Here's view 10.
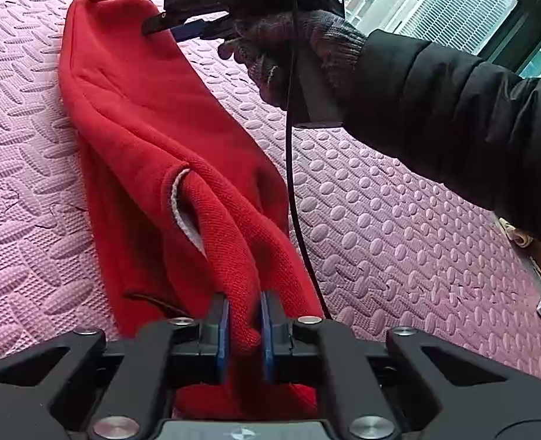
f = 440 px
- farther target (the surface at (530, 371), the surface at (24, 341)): surface at (530, 371)
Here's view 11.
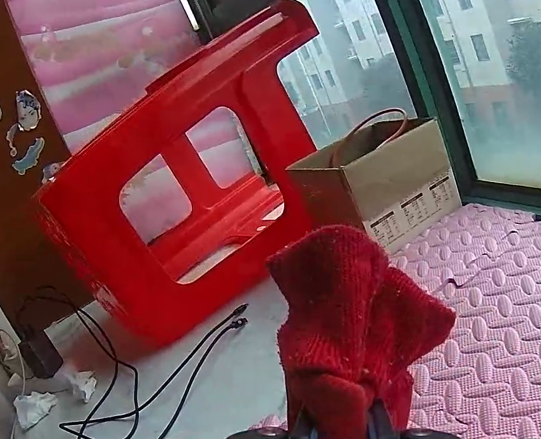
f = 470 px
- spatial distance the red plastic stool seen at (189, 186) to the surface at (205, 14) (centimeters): 45.7
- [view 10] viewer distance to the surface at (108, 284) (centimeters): 23.3
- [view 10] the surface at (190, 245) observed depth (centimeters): 18.9
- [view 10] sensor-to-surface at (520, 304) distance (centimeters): 55.2
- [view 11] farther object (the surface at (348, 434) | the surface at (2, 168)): surface at (2, 168)
